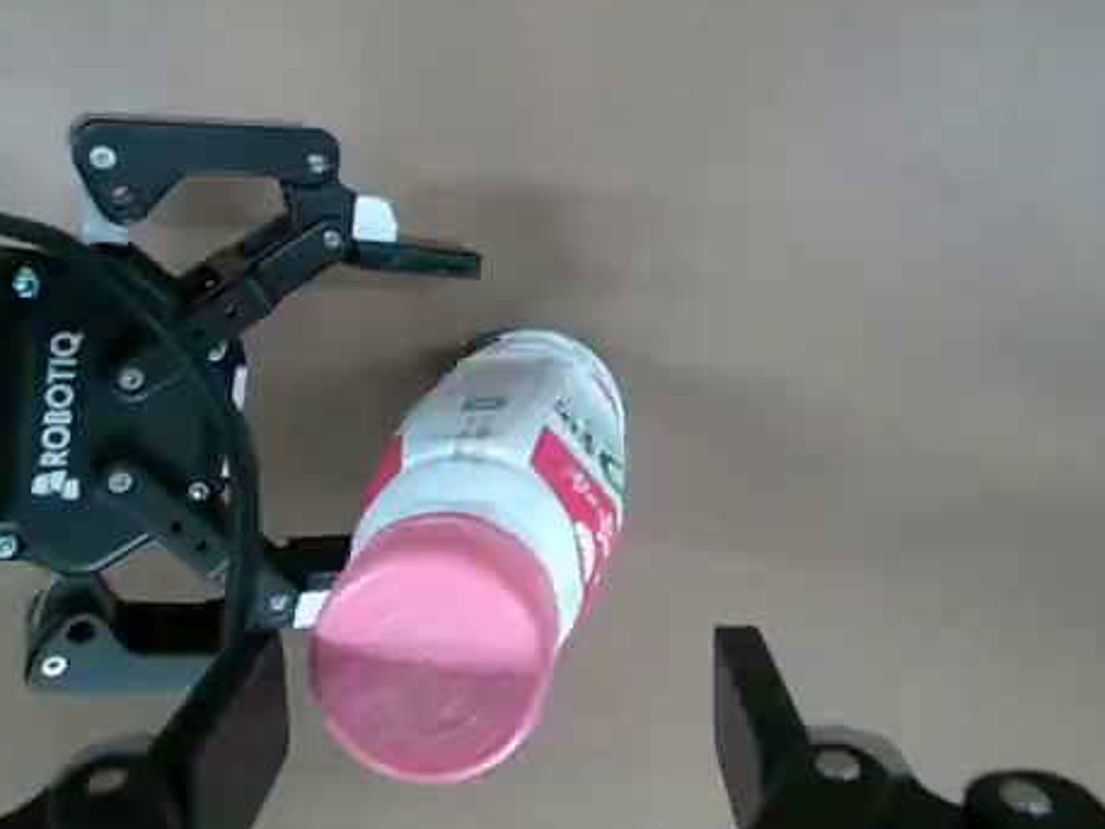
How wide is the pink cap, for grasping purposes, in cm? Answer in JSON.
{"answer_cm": 3.7}

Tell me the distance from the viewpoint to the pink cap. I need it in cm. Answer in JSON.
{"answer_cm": 14.5}

